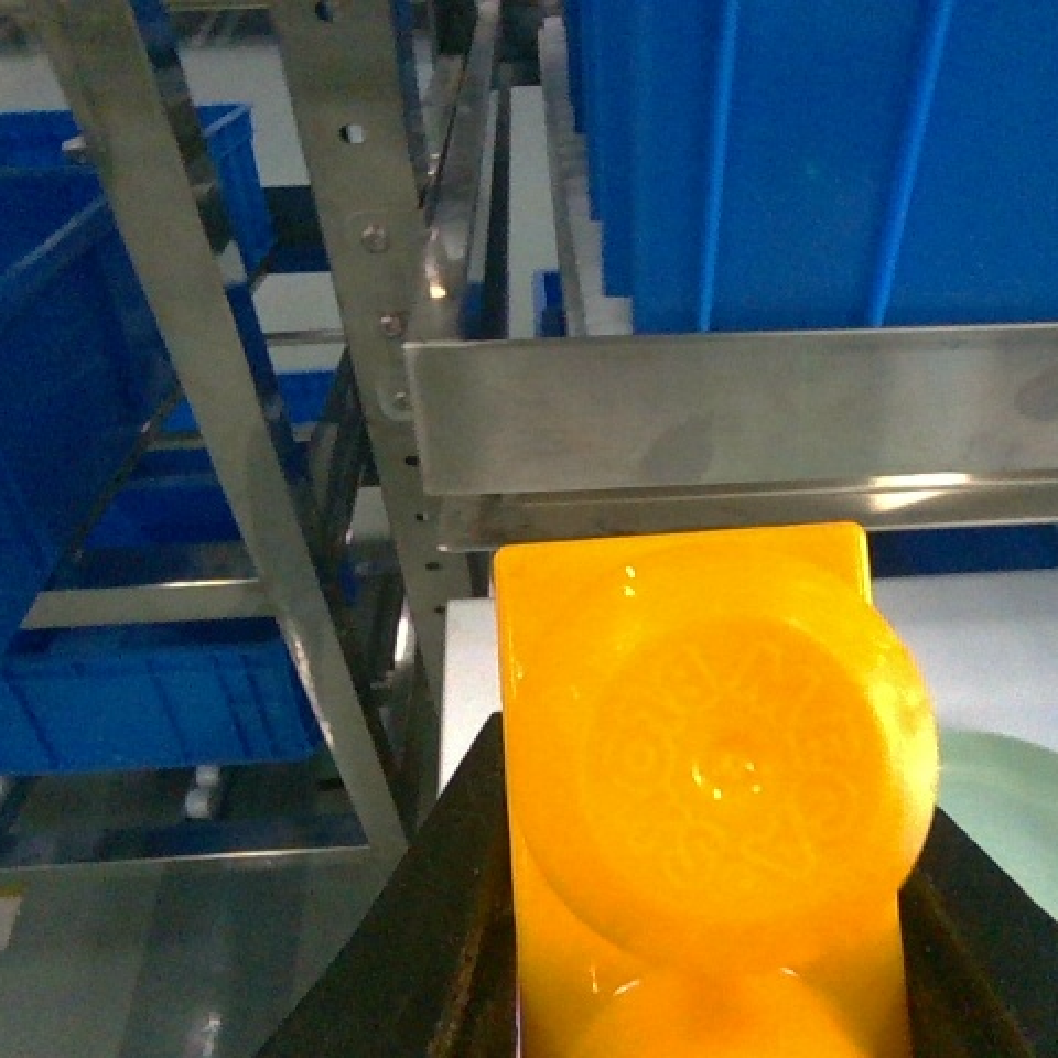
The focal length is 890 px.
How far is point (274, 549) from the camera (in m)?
0.548
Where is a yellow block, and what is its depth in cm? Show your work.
Location: (715, 750)
Edge pixels: (507, 810), (934, 786)
Apparent size = sqrt((934 - 507)**2 + (810 - 786)**2) = 428 px
Physical size ~ 3.2 cm
Depth = focal length * physical size / apparent size = 890 * 3.2 / 428 = 6.7 cm
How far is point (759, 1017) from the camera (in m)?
0.066
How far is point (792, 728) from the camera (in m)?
0.065
